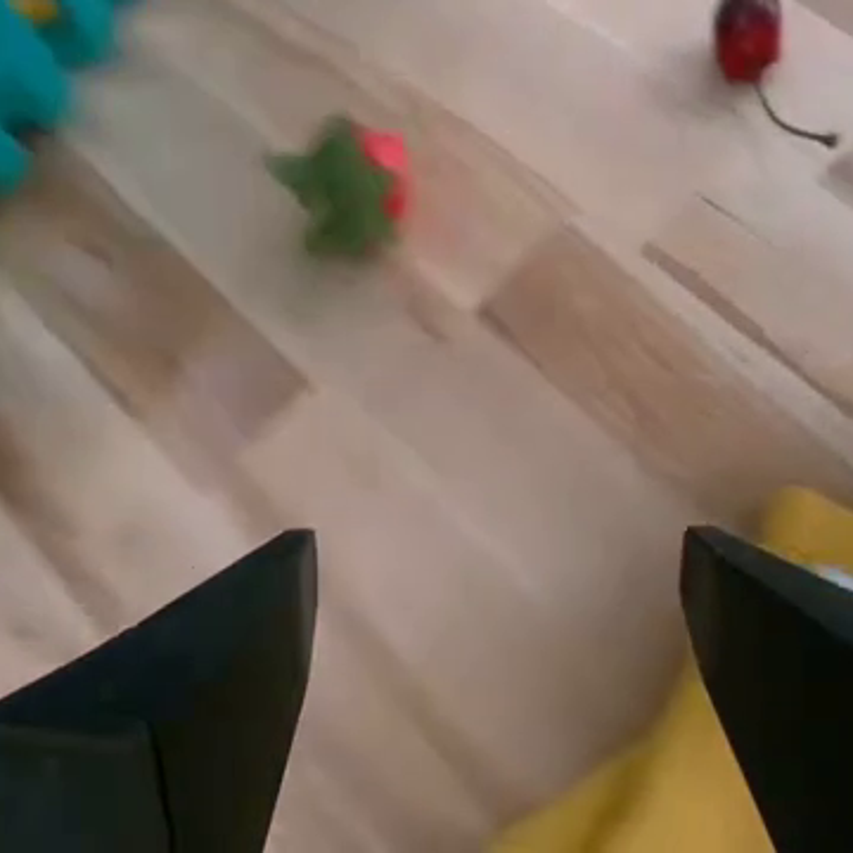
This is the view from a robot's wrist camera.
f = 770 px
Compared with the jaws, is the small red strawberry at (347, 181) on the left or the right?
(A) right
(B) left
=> B
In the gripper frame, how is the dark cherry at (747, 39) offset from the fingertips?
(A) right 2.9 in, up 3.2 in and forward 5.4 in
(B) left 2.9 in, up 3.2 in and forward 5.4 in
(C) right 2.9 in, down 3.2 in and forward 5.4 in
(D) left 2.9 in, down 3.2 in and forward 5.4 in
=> A
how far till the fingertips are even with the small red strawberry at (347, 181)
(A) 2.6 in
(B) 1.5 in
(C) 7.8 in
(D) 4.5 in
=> D
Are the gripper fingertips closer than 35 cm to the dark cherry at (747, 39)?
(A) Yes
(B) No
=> A
